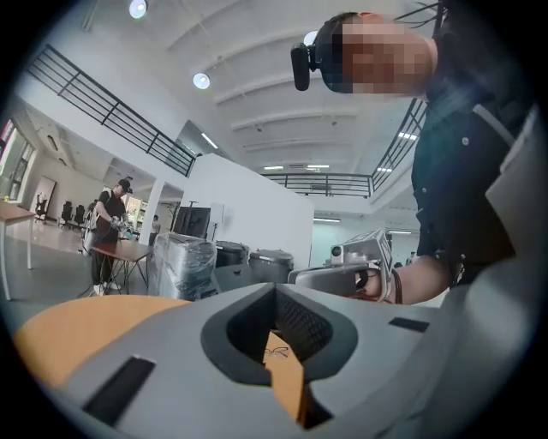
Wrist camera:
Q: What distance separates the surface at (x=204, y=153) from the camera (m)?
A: approx. 6.780 metres
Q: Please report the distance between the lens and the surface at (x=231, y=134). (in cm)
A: approx. 611.9 centimetres
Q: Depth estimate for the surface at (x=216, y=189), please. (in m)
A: approx. 3.682 metres
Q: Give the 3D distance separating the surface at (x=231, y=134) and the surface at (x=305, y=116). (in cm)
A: approx. 395.1 centimetres
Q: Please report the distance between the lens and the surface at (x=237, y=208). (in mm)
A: approx. 3285 millimetres
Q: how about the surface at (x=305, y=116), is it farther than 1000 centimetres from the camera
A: nope
